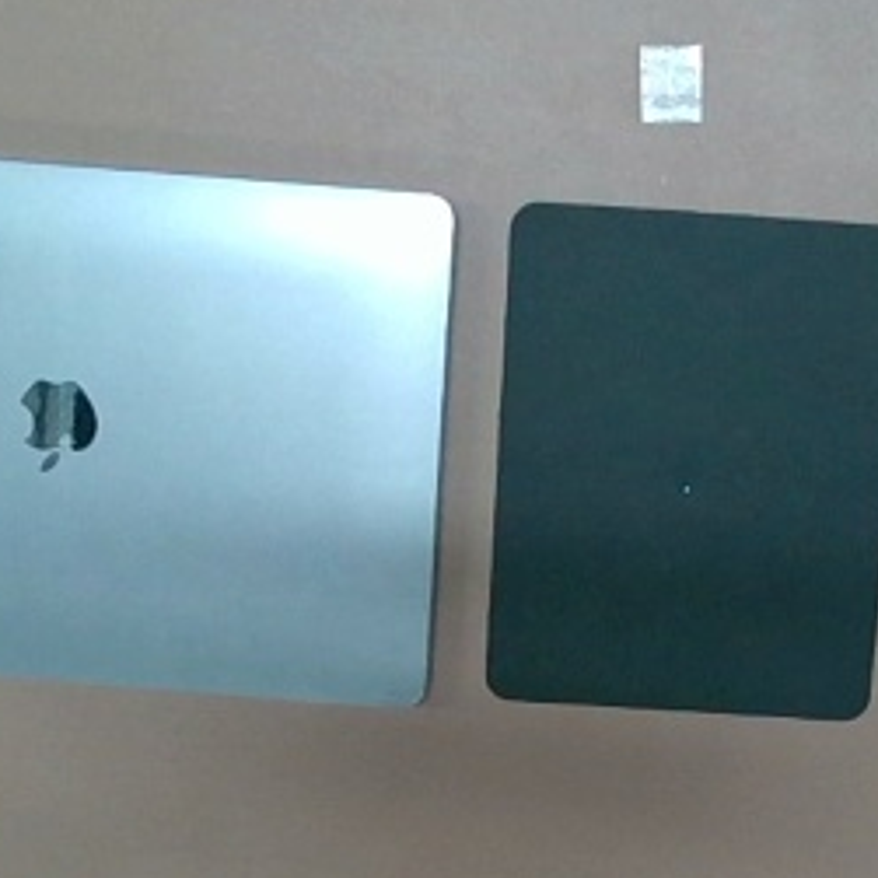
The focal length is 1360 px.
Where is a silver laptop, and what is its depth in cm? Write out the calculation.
Location: (40, 418)
Edges: (39, 672), (78, 170)
Size in pixels = √((78 − 39)² + (672 − 170)²) = 504 px
Physical size ≈ 20.6 cm
Depth = focal length × physical size / size in pixels = 1360 × 20.6 / 504 = 55.6 cm
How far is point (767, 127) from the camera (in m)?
0.539
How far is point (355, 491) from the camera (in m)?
0.552
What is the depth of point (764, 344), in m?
0.553
